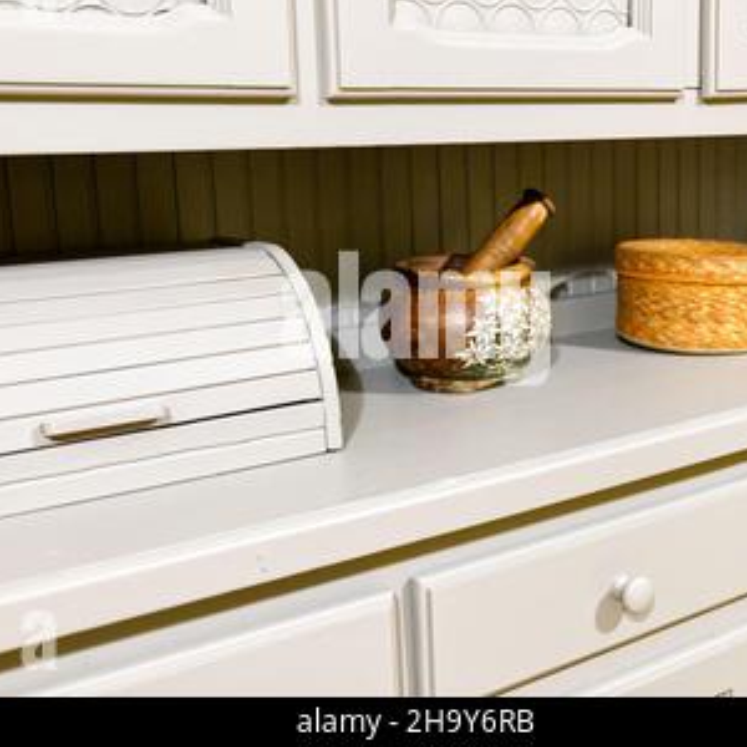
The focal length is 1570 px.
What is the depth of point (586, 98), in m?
1.55
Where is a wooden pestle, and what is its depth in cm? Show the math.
Location: (514, 235)
Opposite edges: (474, 272), (546, 197)
Size in the image = sqrt((546 - 474)^2 + (272 - 197)^2) = 104 px
Actual size: about 10.2 cm
Depth = focal length * actual size / size in the image = 1570 * 10.2 / 104 = 154.0 cm
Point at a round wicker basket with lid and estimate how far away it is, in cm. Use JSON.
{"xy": [700, 295], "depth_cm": 168.1}
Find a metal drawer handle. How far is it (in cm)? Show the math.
Location: (105, 424)
Opposite edges: (41, 434), (170, 412)
Size in the image = sqrt((170 - 41)^2 + (434 - 412)^2) = 131 px
Actual size: about 10.7 cm
Depth = focal length * actual size / size in the image = 1570 * 10.7 / 131 = 128.2 cm
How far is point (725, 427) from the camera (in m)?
1.45
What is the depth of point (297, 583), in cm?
125.4
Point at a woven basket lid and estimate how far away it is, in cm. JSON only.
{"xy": [703, 262], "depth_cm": 167.4}
